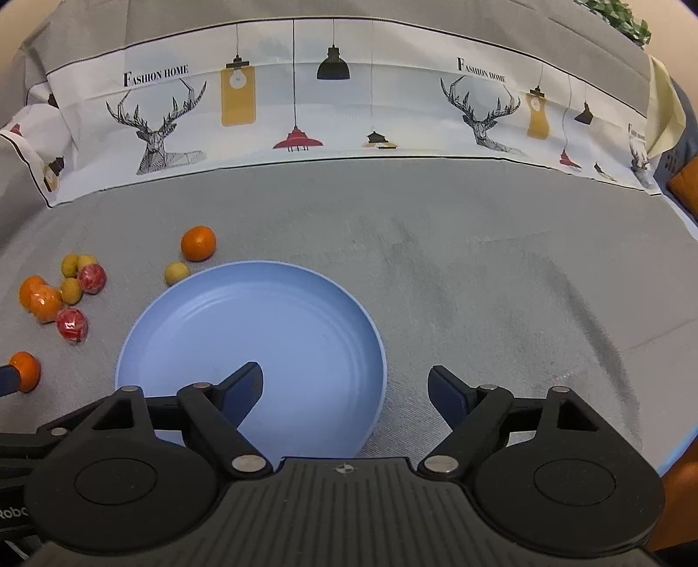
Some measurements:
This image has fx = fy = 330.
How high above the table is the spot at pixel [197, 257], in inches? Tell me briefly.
Measured up from the table, the spot at pixel [197, 257] is at 0.0 inches.

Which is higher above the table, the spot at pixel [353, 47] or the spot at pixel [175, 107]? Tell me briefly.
The one that's higher is the spot at pixel [353, 47].

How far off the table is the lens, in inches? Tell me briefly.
The lens's height over the table is 8.7 inches.

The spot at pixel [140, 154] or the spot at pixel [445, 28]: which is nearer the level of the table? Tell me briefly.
The one that's lower is the spot at pixel [140, 154].

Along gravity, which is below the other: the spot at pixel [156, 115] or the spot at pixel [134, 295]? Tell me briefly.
The one that's lower is the spot at pixel [134, 295].

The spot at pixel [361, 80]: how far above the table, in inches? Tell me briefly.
The spot at pixel [361, 80] is 3.8 inches above the table.

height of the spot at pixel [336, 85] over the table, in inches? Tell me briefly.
Measured up from the table, the spot at pixel [336, 85] is at 3.4 inches.

